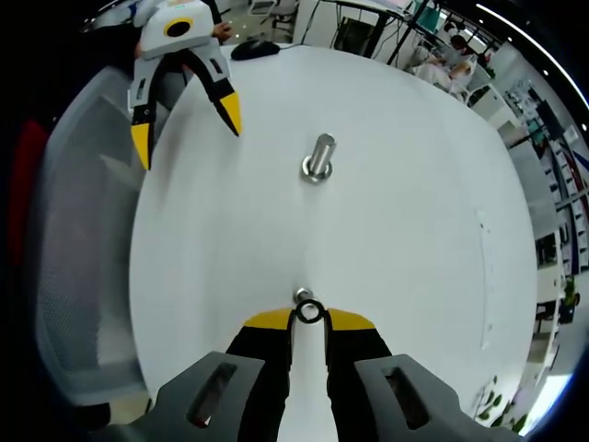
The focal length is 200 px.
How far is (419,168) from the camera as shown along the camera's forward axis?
0.269 m

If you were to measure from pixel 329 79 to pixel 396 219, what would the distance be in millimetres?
292

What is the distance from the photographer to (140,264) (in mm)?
172

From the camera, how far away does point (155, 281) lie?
0.562 feet

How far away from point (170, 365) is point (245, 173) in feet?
0.834

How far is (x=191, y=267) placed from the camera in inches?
7.24

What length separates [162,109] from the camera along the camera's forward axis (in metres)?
0.220

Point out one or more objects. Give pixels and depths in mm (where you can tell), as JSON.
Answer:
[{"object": "small bolt", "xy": [301, 295], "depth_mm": 191}, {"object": "small washer", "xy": [310, 312]}]

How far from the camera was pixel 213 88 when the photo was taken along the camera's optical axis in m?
0.150

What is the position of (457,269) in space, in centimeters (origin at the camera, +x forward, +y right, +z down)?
(23.2, 25.1, 7.1)

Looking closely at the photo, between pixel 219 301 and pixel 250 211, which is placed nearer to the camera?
pixel 219 301

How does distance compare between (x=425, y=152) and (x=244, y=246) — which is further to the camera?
(x=425, y=152)

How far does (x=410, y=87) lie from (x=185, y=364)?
0.704 metres

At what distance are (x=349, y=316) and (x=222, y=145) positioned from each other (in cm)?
24.2

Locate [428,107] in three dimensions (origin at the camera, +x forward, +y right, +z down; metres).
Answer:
(0.343, 0.317, -0.293)

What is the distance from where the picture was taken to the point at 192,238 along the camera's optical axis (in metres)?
0.192

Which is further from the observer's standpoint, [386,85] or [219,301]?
[386,85]

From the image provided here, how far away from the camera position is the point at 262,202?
21.5cm
